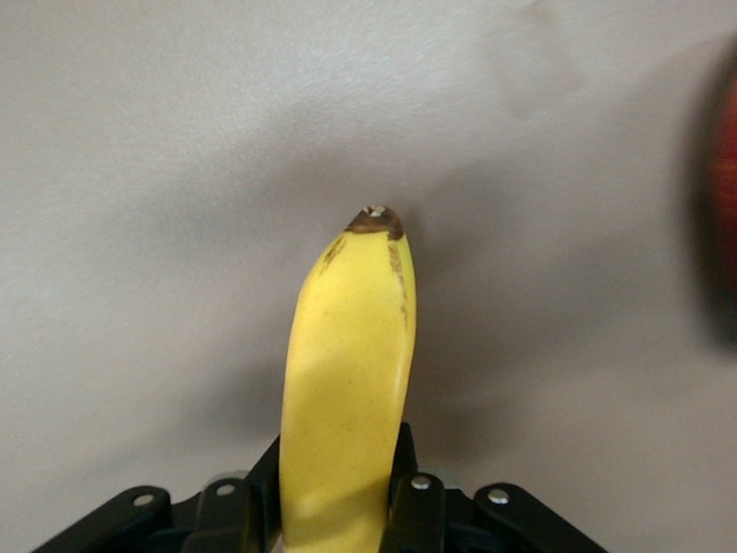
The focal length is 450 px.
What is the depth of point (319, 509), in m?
0.11
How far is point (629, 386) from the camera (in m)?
0.17
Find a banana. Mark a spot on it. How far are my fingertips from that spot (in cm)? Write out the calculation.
Where the fingertips would meet: at (344, 450), depth ≈ 16.4 cm
Banana: at (351, 340), depth ≈ 11.2 cm
Ahead = object depth - fingertip depth = 11.2 - 16.4 = -5.2 cm
Right of the fingertips ≈ 0.5 cm
Down from the fingertips ≈ -4.8 cm
Distance = √(ahead² + right² + down²) = √((-5.2)² + 0.5² + (-4.8)²) = 7.1 cm
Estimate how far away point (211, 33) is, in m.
0.13
